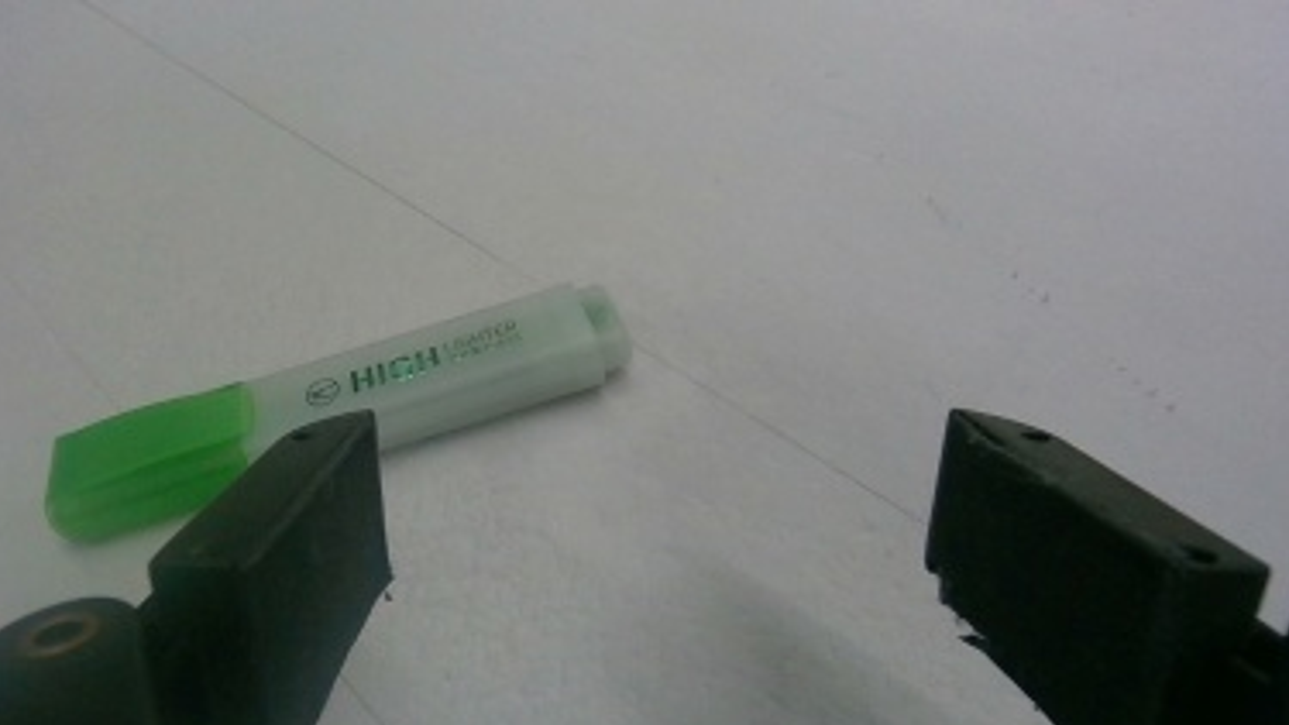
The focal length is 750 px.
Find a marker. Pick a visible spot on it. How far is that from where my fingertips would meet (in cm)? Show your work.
Where the fingertips would meet: pixel (649, 455), depth ≈ 11.2 cm
Marker: pixel (537, 348), depth ≈ 15.8 cm
Forward = object depth - fingertip depth = 15.8 - 11.2 = 4.6 cm
Right of the fingertips ≈ -2.0 cm
Down from the fingertips ≈ -2.0 cm
Distance = √(forward² + right² + down²) = √(4.6² + (-2.0)² + (-2.0)²) = 5.4 cm
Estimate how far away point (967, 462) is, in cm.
8.8
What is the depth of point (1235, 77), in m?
0.225
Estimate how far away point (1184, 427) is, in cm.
15.2
